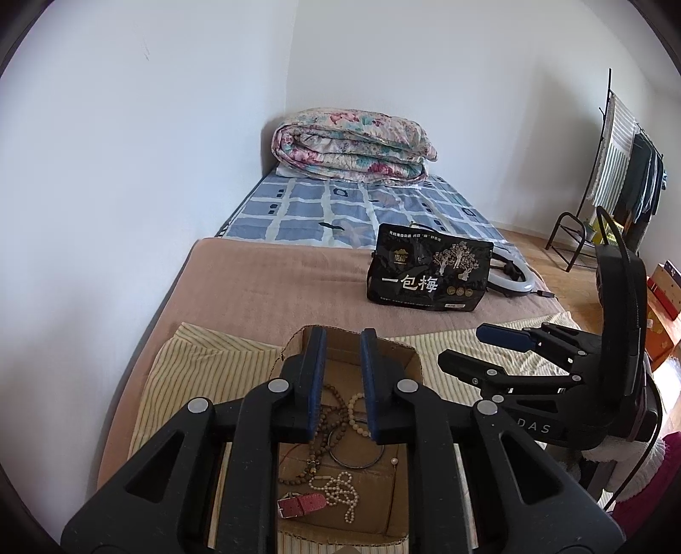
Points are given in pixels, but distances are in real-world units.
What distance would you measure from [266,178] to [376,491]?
1152mm

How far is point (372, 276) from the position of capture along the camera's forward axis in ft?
1.53

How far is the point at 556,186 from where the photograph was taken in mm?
1587

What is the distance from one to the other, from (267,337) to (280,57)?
4.153 ft

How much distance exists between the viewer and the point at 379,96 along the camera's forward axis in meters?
1.31

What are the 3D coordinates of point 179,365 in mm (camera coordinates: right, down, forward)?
(-238, 142, 313)

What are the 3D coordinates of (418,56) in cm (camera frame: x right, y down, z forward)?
(46.3, -127.6, 114.1)

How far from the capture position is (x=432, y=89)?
1271 mm

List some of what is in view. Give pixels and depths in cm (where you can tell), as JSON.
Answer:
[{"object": "dark bangle", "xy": [353, 447]}, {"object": "bed", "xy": [273, 273], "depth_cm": 52.4}, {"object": "pink strap", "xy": [300, 504]}]

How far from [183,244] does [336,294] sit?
0.35 metres

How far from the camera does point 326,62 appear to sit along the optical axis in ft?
3.85

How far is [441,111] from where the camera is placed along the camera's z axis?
1354 millimetres

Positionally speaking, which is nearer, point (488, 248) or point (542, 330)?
point (542, 330)

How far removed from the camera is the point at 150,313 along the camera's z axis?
373 millimetres

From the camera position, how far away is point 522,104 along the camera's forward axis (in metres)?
1.25

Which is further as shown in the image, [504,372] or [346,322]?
[346,322]

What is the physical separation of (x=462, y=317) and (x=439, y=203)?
2.474 ft
